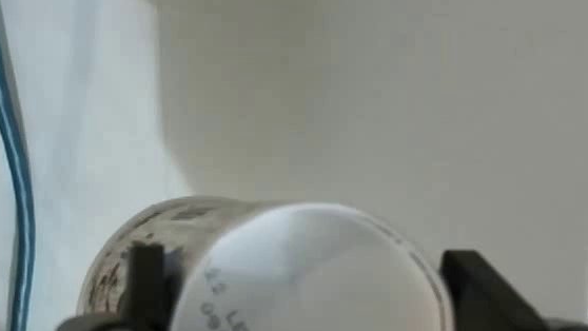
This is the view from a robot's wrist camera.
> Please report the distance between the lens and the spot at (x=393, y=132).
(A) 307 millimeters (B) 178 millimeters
(A) 307 millimeters
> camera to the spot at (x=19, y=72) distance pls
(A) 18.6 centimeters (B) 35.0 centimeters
(B) 35.0 centimeters
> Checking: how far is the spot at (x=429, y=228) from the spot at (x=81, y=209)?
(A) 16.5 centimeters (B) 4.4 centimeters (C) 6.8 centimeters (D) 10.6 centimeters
(A) 16.5 centimeters
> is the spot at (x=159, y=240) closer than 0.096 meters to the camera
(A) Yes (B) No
(B) No
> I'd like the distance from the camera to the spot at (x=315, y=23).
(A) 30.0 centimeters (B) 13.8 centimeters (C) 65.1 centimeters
(A) 30.0 centimeters
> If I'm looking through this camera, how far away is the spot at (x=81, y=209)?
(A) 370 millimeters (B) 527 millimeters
(A) 370 millimeters
